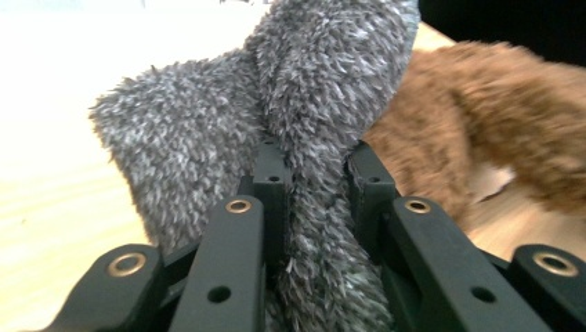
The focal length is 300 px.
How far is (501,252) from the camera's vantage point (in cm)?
23.2

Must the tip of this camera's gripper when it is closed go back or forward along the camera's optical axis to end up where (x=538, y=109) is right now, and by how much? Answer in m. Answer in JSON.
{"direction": "forward", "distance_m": 0.050}

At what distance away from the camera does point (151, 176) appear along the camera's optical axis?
11.2 cm

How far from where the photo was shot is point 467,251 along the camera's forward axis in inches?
2.37

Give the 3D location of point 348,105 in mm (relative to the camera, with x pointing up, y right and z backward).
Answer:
(19, 17, -93)

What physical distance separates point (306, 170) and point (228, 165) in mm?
36

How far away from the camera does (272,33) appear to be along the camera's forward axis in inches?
4.92

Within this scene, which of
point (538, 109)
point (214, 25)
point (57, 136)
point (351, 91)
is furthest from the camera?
point (214, 25)

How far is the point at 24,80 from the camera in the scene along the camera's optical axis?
0.265 metres

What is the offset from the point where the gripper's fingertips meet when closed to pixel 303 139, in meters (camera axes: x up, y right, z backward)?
(0.004, -0.001, 0.013)

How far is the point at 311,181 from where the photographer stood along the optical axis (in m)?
0.092

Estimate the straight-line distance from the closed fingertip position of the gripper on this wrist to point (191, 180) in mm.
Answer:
44

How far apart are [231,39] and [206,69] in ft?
0.876

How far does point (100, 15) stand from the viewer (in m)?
0.364

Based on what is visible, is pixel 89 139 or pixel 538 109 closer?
pixel 538 109

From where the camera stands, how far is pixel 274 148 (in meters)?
0.100

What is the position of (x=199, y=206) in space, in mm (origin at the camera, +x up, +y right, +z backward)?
(-14, -33, -107)

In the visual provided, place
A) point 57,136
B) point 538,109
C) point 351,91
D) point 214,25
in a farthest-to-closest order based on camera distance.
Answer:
1. point 214,25
2. point 57,136
3. point 538,109
4. point 351,91

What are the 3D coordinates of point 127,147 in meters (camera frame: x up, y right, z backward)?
(0.007, -0.065, -0.117)

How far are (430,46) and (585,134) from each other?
0.406 m

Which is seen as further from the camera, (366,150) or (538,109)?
(538,109)

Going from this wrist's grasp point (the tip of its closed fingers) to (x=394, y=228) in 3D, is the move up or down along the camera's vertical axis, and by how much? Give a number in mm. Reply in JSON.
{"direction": "down", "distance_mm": 20}

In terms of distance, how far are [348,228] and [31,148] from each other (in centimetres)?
25.0

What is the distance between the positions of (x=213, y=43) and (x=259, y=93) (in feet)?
0.910

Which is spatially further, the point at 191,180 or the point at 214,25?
the point at 214,25

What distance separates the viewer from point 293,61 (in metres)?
0.103
